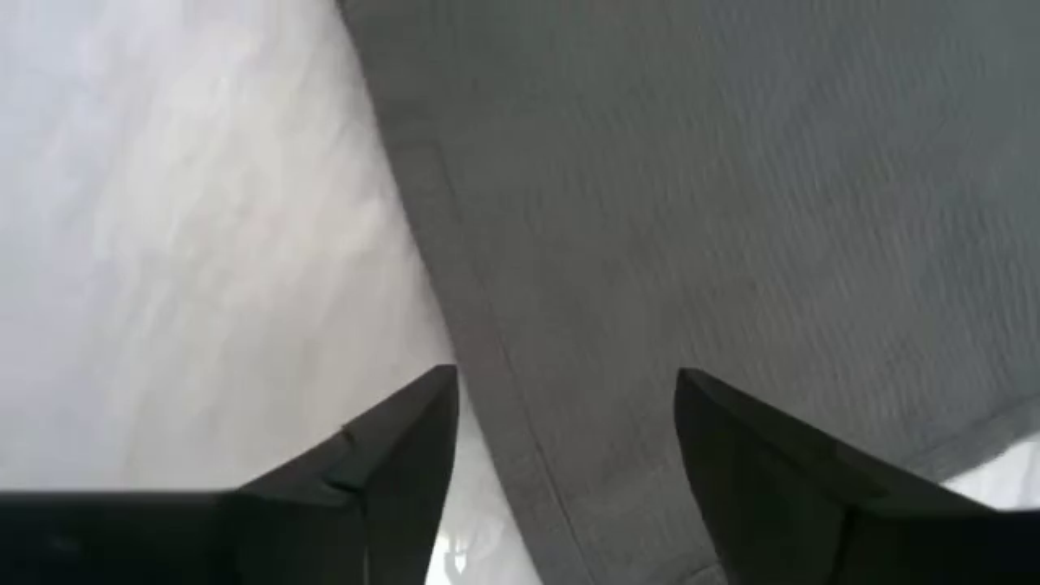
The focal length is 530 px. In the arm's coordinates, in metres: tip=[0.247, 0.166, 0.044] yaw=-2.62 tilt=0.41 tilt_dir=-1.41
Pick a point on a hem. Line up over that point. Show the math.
Hem: at (486, 374)
Spot straight below the gripper: (532, 360)
Gap right in the picture ≈ -0.014 m
Gap up in the picture ≈ -0.004 m
Picture right, in the arm's axes = (cos(yaw), sin(yaw)) = (cos(-2.62), sin(-2.62)) = (-0.867, -0.498)
Picture up, in the arm's axes = (-sin(yaw), cos(yaw)) = (0.498, -0.867)
Move = gap right × picture right + gap up × picture up = -0.014 × (-0.867, -0.498) + (-0.004) × (0.498, -0.867) = (0.010, 0.010) m
New position = tip + move = (0.247, 0.166) + (0.010, 0.010) = (0.257, 0.176) m
Distance to move = √(0.010² + 0.010²) = 0.014 m
Lined up before moving (within 0.02 m)? 0.014 < 0.02, so yes
